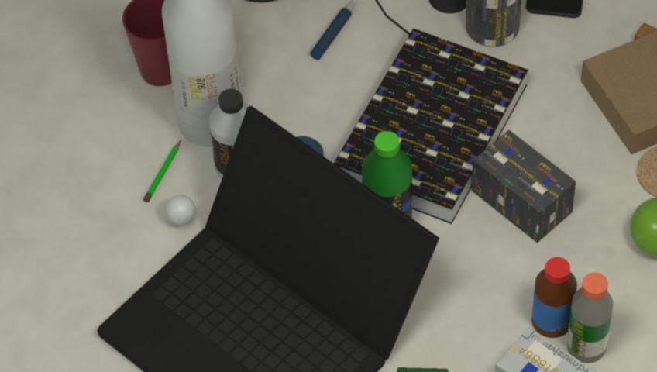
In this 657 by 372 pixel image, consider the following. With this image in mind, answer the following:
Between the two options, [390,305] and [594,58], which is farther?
[594,58]

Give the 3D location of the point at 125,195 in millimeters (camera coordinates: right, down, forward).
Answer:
(-263, 13, 2810)

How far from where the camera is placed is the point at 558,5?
295.8cm

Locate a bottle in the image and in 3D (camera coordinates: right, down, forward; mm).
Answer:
(590, 319), at (311, 159, 2565)

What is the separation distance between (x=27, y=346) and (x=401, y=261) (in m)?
0.484

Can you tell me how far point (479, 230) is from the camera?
108.80 inches

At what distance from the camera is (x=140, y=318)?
2689mm

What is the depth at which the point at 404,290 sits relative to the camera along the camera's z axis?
2600 millimetres

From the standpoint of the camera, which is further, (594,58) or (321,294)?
(594,58)

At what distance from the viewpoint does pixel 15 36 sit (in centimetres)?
296.5

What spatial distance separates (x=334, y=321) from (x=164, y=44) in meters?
0.441

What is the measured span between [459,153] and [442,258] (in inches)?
5.74

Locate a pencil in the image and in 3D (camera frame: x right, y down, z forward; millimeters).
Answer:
[161,173], at (-218, -17, 2819)

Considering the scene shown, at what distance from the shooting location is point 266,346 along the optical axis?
266.1 centimetres

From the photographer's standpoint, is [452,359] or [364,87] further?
[364,87]

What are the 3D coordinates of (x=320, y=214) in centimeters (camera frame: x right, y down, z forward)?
(-1.0, 3.5, 264.7)

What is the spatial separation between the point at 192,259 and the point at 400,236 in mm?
302

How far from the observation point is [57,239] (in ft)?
9.101

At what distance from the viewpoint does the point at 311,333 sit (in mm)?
2670
